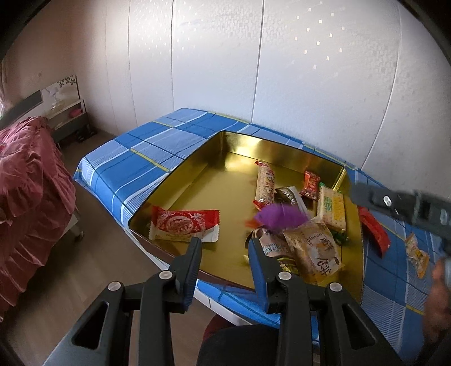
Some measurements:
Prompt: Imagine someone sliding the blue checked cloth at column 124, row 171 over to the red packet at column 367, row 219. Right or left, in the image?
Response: right

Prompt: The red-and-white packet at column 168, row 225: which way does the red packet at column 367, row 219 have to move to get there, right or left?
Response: left

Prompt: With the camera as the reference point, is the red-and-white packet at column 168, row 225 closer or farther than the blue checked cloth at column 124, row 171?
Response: closer

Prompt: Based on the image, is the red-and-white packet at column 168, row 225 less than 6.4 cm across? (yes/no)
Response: Yes.

